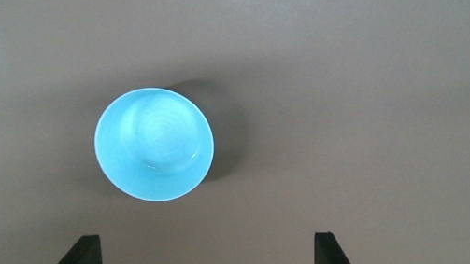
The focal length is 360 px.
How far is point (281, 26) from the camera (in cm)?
38.2
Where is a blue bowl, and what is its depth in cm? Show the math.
Pixel: (153, 136)
Opposite edges: (112, 102), (196, 185)
Size in pixels = √((196 - 112)² + (185 - 102)²) = 118 px
Actual size ≈ 12.1 cm
Depth = focal length × actual size / size in pixels = 360 × 12.1 / 118 = 36.9 cm
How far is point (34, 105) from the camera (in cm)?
40.6
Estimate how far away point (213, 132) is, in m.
0.412
